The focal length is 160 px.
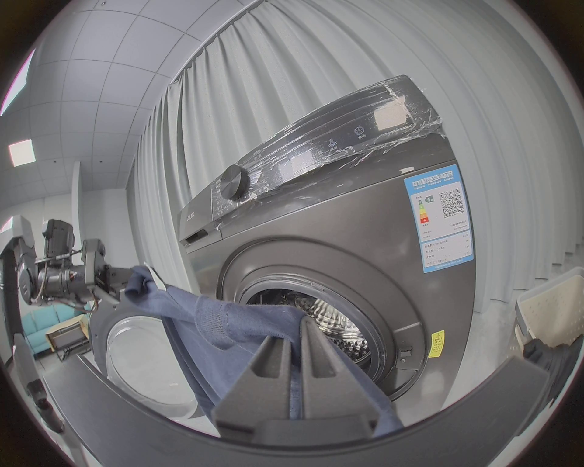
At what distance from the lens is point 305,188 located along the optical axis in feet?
0.642

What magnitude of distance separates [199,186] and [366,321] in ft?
4.285

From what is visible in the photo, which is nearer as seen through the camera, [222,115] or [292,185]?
[292,185]

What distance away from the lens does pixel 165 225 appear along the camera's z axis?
4.000ft

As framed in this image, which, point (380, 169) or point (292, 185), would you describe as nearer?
point (380, 169)

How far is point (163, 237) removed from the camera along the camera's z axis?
1276 millimetres

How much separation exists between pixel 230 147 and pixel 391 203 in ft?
3.475

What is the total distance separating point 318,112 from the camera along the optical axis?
17.6 centimetres

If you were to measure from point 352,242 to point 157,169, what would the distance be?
1889mm

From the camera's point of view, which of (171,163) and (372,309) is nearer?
(372,309)

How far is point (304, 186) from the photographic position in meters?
0.195

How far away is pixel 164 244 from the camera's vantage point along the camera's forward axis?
1287 millimetres

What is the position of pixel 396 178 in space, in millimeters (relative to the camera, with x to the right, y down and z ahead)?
(112, -59, 147)

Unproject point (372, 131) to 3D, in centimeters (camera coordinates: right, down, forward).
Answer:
(8.6, -11.0, 14.3)

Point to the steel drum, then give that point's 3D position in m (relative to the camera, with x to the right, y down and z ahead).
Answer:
[331, 322], at (0.147, 0.344, 0.551)

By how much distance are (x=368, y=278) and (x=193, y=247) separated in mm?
400

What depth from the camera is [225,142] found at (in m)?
0.931

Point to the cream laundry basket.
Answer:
(550, 311)

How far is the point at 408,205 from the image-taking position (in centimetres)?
14.6
